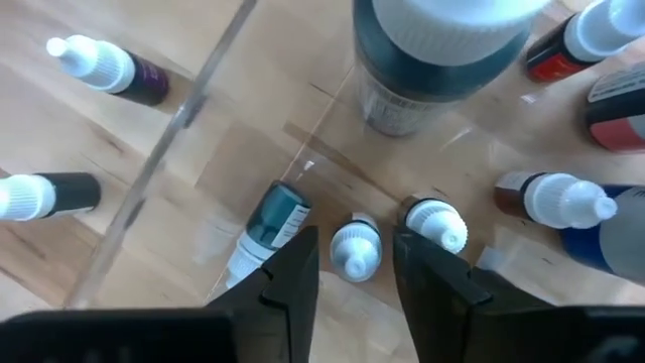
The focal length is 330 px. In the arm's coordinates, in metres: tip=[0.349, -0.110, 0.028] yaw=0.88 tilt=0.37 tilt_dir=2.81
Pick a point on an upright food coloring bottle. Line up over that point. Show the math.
Upright food coloring bottle: pixel (355, 245)
Spot straight below the gripper: (358, 238)
Gap right in the picture: about -0.001 m
Gap up in the picture: about -0.001 m
Picture right, in the arm's axes = (cos(yaw), sin(yaw)) = (cos(0.88), sin(0.88)) = (0.637, 0.771)
Picture up, in the arm's axes = (-sin(yaw), cos(yaw)) = (-0.771, 0.637)
Move = gap right * picture right + gap up * picture up = -0.001 * (0.637, 0.771) + (-0.001) * (-0.771, 0.637) = (0.000, -0.001) m
Target = tip + move = (0.349, -0.110) + (0.000, -0.001) = (0.349, -0.111) m
Length of the move = sqrt(0.000^2 + (-0.001)^2) = 0.001 m
Lined up already (within 0.02 m)? 0.001 < 0.02, so yes
